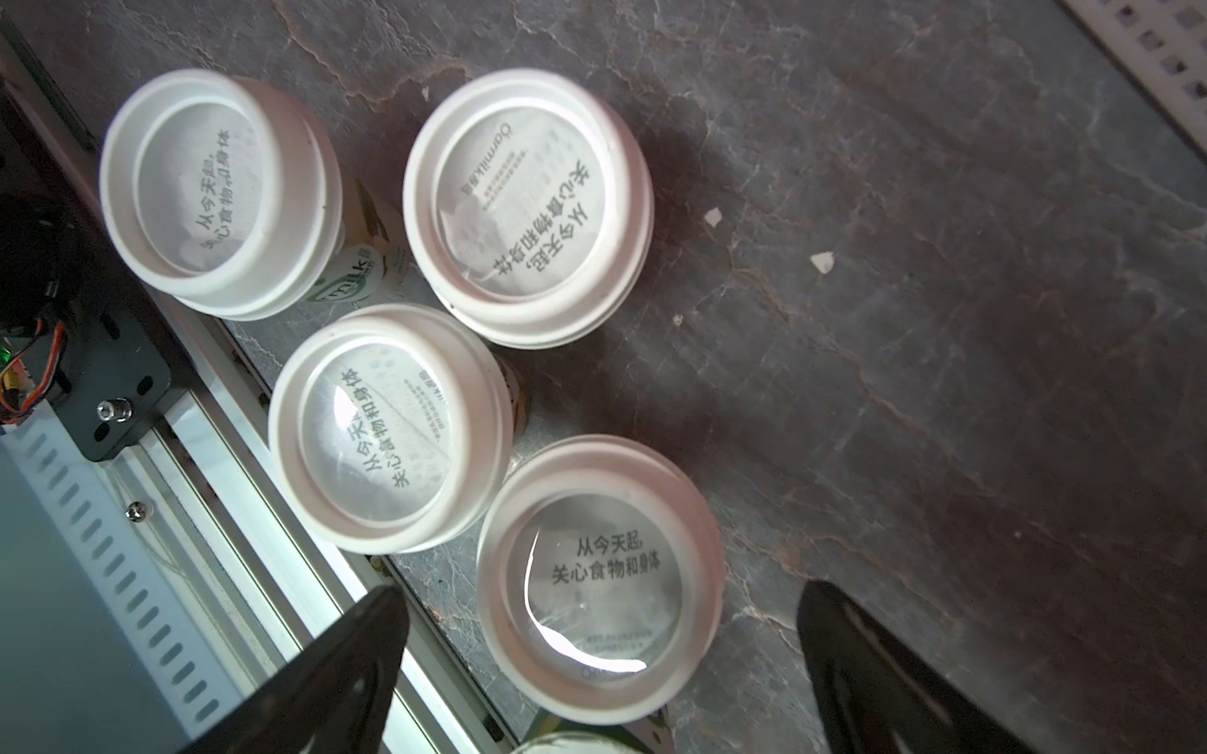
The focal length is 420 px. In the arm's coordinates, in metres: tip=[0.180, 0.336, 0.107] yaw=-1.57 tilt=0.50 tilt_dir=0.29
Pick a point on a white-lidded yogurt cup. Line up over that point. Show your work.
White-lidded yogurt cup: at (600, 574)
Spot straight below the gripper: (609, 570)
Error right in the image ≈ -0.003 m
Error up in the image ≈ -0.002 m
Image right, in the arm's axes = (cos(yaw), sin(yaw)) = (cos(-1.57), sin(-1.57)) = (0.001, -1.000)
Image up, in the arm's axes = (-sin(yaw), cos(yaw)) = (1.000, 0.001)
Move = error right · image right + error up · image up = -0.003 · (0.001, -1.000) + (-0.002) · (1.000, 0.001) = (-0.002, 0.003) m
Target = tip + move = (0.180, 0.336) + (-0.002, 0.003) = (0.178, 0.339) m
Length of the move = √((-0.002)² + 0.003²) = 0.004 m
Lined up before the move (within 0.02 m)? 0.004 < 0.02, so yes
